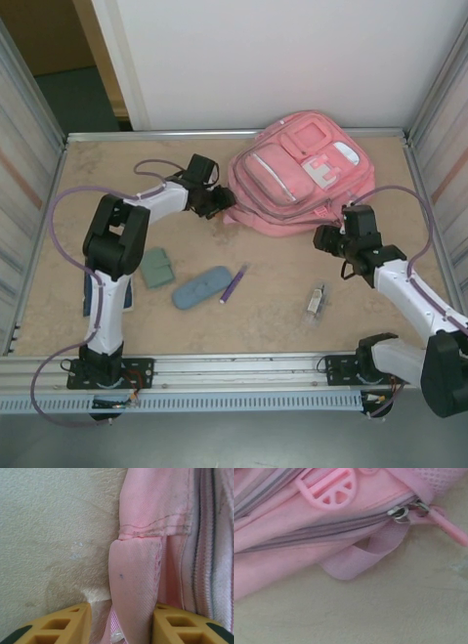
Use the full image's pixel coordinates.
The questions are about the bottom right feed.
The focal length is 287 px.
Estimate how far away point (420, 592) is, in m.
0.18
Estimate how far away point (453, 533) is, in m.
0.17
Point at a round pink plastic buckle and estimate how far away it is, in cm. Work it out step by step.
Pixel: (328, 479)
Endpoints: (307, 500), (352, 468)
Span in the image = sqrt((352 - 307)^2 + (500 - 468)^2) = 55 px
Actual span: about 3.1 cm
Distance = focal length * actual span / span in the image = 287 * 3.1 / 55 = 16.2 cm
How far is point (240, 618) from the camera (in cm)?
21.4
